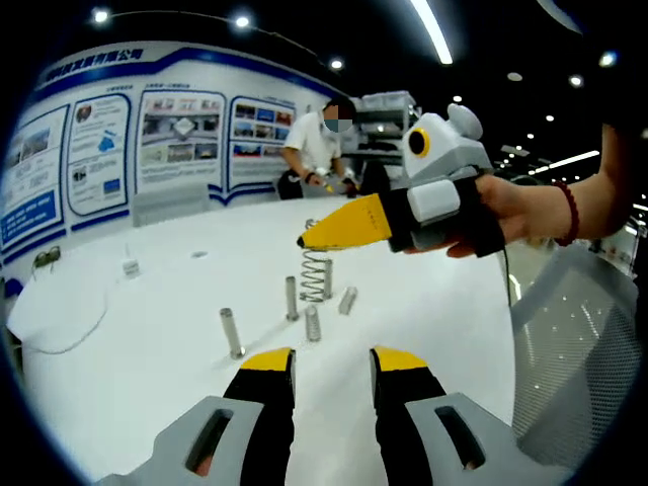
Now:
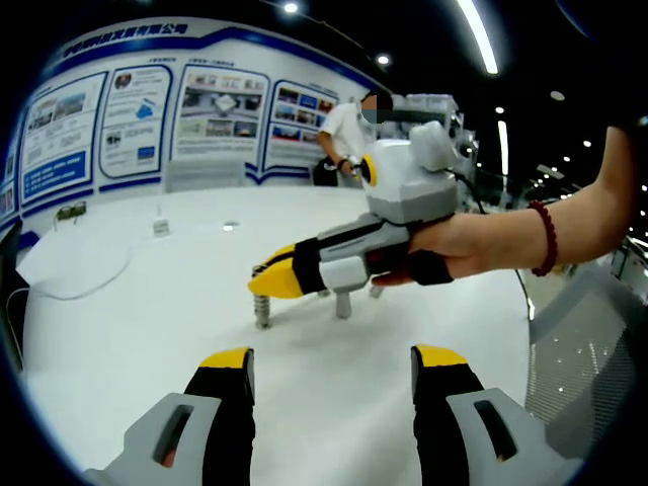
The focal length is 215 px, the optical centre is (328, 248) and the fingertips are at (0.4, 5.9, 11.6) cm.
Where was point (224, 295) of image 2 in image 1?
[200, 329]
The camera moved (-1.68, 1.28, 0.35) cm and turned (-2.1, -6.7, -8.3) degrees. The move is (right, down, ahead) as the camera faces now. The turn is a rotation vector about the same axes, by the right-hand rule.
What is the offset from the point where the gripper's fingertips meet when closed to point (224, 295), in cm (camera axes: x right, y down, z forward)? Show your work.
Match in image 1: (200, 329)
Lens distortion: too large to triangulate
Depth by eye ≈ 23.2 cm
Right of the camera ≈ -12.5 cm
Down from the camera ≈ 5.6 cm
From the fingertips = (right, down, depth) - fingertips = (-12.5, 5.6, 23.2) - (0.4, 5.9, 11.6) = (-12.9, -0.3, 11.6) cm
Would closing now pinch that exact spot? no
